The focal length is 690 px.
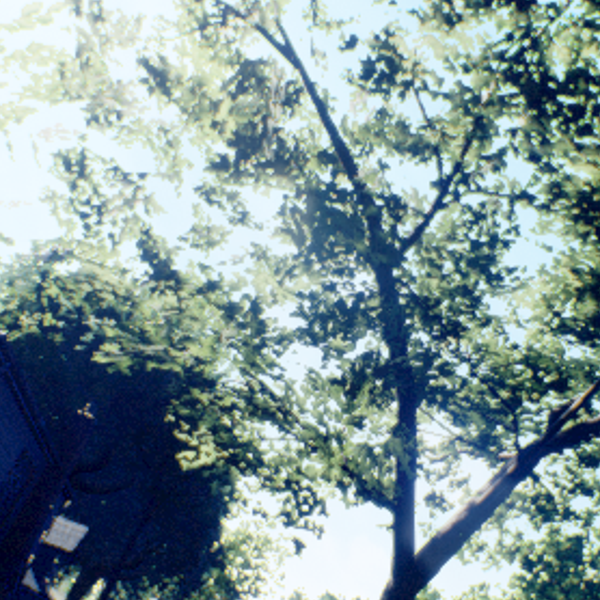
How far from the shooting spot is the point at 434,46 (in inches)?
324

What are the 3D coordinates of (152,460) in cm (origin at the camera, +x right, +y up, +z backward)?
(-1269, -1422, -6080)

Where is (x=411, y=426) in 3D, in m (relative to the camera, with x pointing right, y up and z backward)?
(1.61, -1.81, -9.62)

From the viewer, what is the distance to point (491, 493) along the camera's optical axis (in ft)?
31.2

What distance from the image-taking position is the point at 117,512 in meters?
65.9

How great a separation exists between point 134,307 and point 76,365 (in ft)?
166

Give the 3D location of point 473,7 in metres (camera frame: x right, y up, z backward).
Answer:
(1.95, 3.21, -7.73)

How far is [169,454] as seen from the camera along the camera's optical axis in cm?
5862

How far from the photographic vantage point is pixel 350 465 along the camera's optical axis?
34.0 feet

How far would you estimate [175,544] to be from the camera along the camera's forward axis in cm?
6804

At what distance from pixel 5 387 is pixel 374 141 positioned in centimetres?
1118

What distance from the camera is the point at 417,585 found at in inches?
362

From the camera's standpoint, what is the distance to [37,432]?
19.1 metres

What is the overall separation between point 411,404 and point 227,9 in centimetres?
584

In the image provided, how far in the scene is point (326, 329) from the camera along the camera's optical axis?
9.39 m

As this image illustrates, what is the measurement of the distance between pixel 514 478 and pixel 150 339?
5.69m
